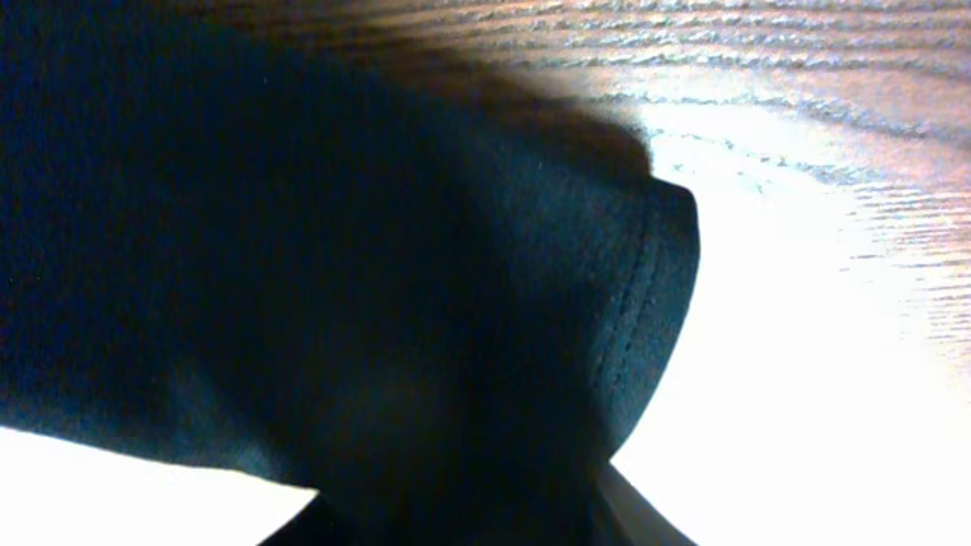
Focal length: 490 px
**Question:** If you want to line up with the dark fabric at 342,301, is it a left or a right move?
**Answer:** Left

**Question:** How far is the dark fabric at 342,301 in front of your fingers, counting only the gripper's forward direction?
**Answer:** ~15 mm

**Question:** Give the up/down error between the gripper's forward axis and the dark fabric at 342,301, measured in the wrist camera view.
**Answer:** Up: 25 mm

